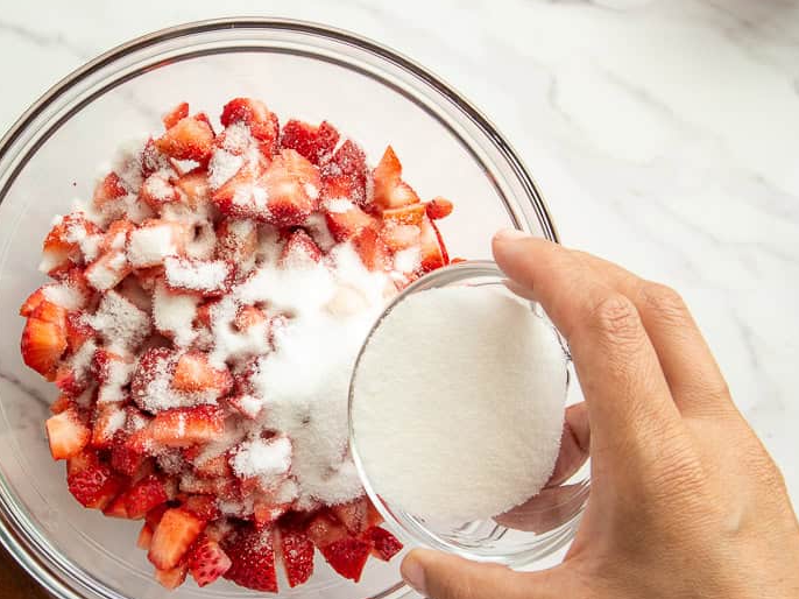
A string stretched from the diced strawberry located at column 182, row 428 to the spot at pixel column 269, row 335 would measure 4 centimetres.
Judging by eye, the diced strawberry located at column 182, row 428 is 48 centimetres from the camera.
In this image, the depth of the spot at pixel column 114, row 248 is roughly 49 centimetres.
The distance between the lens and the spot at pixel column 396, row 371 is 45 centimetres.
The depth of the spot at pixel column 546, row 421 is 45 centimetres.
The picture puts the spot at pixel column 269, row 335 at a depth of 49 centimetres.
